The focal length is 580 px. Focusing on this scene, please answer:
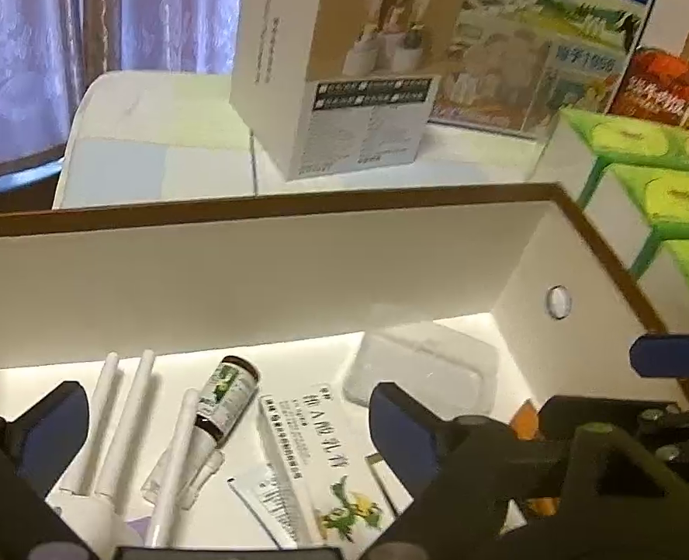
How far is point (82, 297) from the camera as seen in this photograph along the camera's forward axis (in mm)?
269

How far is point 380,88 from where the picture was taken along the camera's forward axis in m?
0.442

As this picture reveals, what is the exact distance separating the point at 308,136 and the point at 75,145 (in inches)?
7.92

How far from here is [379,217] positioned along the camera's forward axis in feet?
0.971

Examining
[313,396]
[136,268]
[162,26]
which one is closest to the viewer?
[136,268]

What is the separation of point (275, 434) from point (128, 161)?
28.1cm

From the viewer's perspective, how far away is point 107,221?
24.1cm

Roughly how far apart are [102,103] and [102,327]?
0.296 metres

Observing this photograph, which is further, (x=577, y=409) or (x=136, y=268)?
(x=136, y=268)

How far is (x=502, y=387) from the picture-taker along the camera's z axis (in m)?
0.371

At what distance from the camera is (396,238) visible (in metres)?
0.312

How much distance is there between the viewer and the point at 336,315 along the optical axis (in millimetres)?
349

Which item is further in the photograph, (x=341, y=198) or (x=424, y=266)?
(x=424, y=266)

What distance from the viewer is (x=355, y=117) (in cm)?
45.2

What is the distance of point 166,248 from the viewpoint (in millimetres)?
263

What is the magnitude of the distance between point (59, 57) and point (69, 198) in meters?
1.131

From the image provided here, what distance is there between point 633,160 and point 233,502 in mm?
395

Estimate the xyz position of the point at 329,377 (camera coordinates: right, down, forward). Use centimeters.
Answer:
(-0.8, 5.9, 34.6)

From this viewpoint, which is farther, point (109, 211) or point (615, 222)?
point (615, 222)

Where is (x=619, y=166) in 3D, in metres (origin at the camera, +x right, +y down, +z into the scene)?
(0.222, -0.085, 0.418)

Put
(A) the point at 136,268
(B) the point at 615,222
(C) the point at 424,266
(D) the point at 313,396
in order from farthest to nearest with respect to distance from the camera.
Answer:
(B) the point at 615,222, (C) the point at 424,266, (D) the point at 313,396, (A) the point at 136,268

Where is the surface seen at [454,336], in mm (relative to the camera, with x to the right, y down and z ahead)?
(75, 38, 389)

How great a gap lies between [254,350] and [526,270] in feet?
0.599
